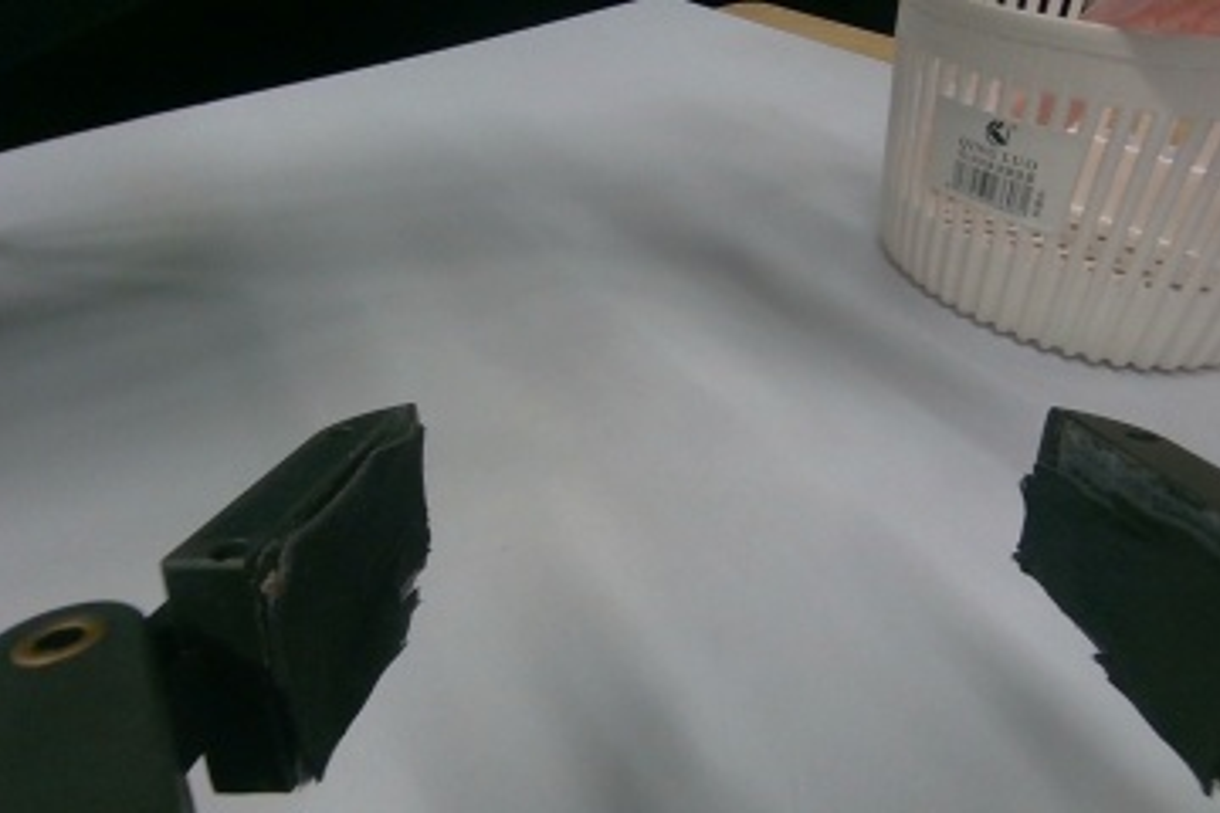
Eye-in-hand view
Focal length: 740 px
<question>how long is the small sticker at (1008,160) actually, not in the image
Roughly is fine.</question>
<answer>5 centimeters</answer>
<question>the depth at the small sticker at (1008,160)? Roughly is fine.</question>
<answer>22 centimeters</answer>
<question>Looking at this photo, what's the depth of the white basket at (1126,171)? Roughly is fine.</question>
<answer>20 centimeters</answer>
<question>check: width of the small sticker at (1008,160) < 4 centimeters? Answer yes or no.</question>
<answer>Yes</answer>
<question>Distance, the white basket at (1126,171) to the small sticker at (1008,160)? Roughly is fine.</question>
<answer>3 centimeters</answer>
